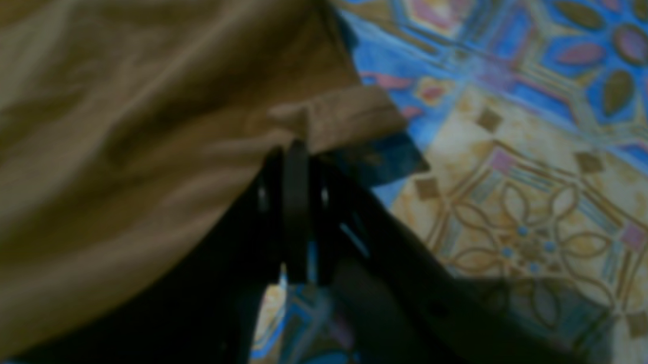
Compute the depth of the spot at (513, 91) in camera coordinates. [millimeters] ~130 millimeters
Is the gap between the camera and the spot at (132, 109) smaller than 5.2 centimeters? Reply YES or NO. NO
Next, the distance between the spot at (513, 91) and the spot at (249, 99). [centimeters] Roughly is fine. ~10 centimeters
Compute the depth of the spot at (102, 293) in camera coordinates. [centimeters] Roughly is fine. ~11 centimeters
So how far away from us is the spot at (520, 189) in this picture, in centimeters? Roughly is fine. ~12 centimeters
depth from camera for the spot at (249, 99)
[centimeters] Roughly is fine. ~13 centimeters
